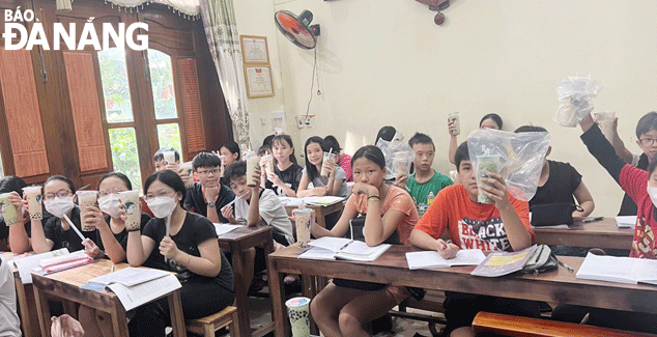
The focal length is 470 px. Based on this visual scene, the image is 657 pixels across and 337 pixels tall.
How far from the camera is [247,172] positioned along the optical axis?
295cm

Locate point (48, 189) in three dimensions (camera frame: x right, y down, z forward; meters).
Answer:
(-1.67, 0.12, 2.82)

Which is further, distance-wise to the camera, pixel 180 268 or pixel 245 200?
pixel 245 200

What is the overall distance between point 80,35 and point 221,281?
10.0ft

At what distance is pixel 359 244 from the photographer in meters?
2.26

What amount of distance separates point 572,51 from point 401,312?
9.37 ft

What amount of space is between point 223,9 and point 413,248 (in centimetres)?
393

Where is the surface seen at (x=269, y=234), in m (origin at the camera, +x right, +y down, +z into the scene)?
(-0.36, 0.41, 2.89)

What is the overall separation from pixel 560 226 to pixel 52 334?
8.57 feet

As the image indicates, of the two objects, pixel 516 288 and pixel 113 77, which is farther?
pixel 113 77

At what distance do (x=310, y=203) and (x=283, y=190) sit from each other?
901 mm

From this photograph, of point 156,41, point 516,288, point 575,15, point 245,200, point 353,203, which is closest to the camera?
point 516,288

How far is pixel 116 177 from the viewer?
104 inches

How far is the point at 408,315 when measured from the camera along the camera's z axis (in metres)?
2.62

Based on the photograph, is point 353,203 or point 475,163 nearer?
point 475,163

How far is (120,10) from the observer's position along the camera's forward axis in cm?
449

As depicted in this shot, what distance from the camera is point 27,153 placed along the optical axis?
3.88m

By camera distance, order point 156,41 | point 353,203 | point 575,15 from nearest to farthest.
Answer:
1. point 353,203
2. point 575,15
3. point 156,41

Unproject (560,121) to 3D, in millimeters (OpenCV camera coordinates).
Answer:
(1085, -218, 2209)

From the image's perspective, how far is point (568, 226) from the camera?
2.37 m

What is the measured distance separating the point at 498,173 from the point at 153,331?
1721 millimetres

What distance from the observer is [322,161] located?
13.9 feet

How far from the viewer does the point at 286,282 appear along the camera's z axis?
11.2 feet
